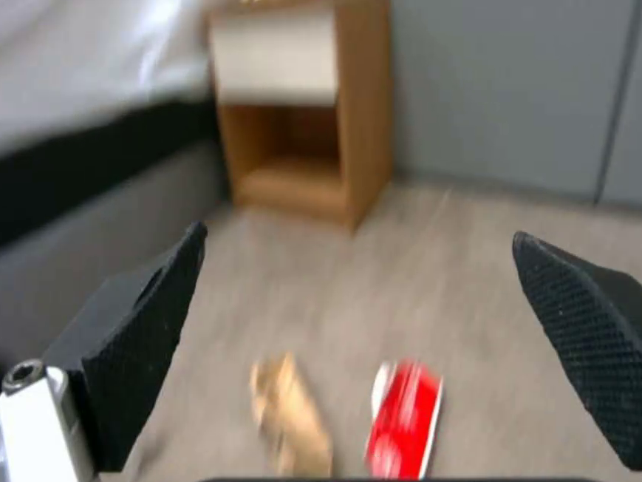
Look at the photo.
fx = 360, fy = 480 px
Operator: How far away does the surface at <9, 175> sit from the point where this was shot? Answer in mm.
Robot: 663 mm
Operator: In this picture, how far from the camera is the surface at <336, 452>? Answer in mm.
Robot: 496 mm
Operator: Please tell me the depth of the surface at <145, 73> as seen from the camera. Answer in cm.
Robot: 83 cm
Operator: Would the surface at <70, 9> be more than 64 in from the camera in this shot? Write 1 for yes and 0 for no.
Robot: 0
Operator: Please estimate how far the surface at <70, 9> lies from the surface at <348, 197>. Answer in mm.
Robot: 634 mm
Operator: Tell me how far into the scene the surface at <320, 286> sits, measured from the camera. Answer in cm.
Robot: 78 cm
